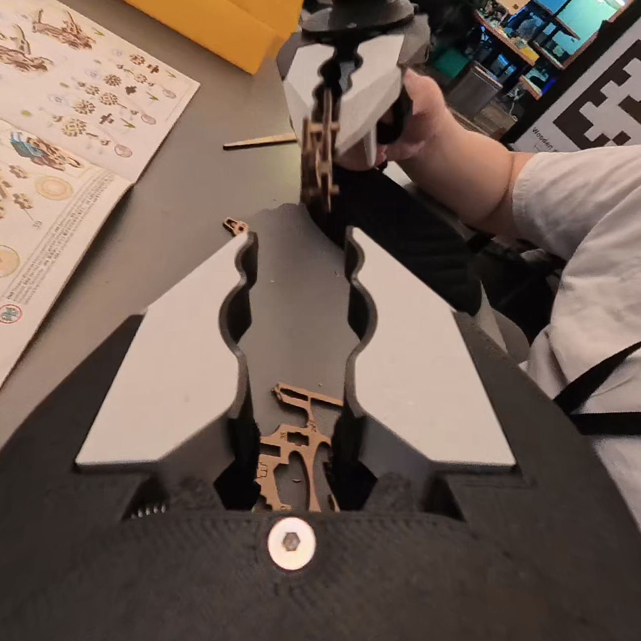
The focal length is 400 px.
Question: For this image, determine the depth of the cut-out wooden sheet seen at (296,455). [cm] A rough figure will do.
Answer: 20 cm

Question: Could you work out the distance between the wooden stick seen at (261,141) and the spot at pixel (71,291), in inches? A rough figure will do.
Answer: 8 in

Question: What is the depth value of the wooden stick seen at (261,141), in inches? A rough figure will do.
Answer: 12 in

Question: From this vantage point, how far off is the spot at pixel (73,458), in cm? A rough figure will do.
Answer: 7 cm

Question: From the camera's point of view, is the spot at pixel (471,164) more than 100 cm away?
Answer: no

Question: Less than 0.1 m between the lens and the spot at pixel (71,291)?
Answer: no

